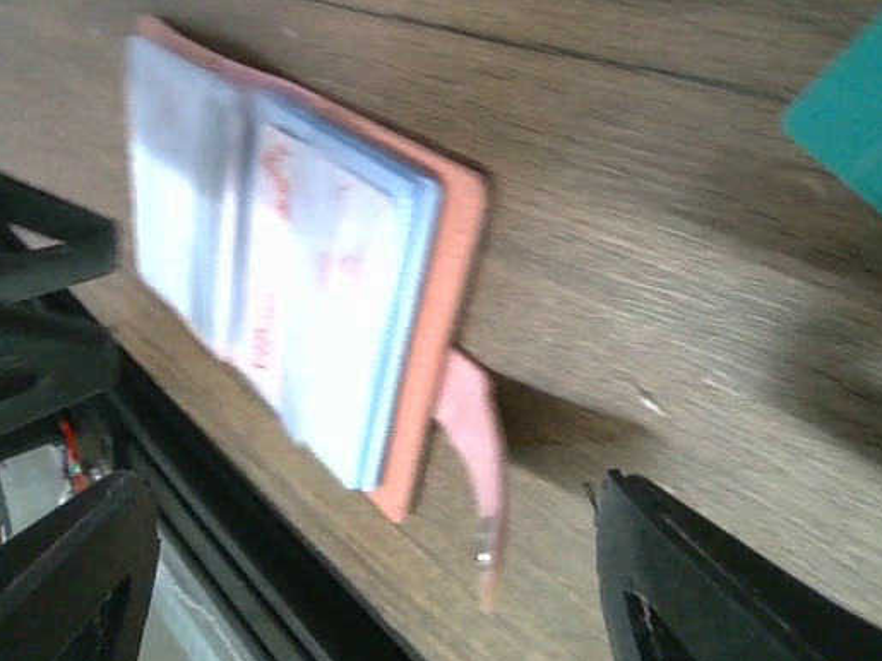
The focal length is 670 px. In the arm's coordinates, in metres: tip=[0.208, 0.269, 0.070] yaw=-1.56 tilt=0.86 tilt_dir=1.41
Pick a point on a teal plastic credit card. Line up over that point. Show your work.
Teal plastic credit card: at (855, 119)
Where the gripper would land: (598, 388)
Error right in the picture ≈ 0.034 m
Error up in the picture ≈ 0.055 m
Picture right, in the arm's axes = (cos(yaw), sin(yaw)) = (cos(-1.56), sin(-1.56)) = (0.011, -1.000)
Picture up, in the arm's axes = (-sin(yaw), cos(yaw)) = (1.000, 0.011)
Move = error right × picture right + error up × picture up = 0.034 × (0.011, -1.000) + 0.055 × (1.000, 0.011) = (0.055, -0.033) m
Goal = tip + move = (0.208, 0.269) + (0.055, -0.033) = (0.263, 0.236) m
Distance to move = √(0.055² + (-0.033)²) = 0.064 m
Lined up to begin with (within 0.02 m)? 0.064 ≥ 0.02, so no
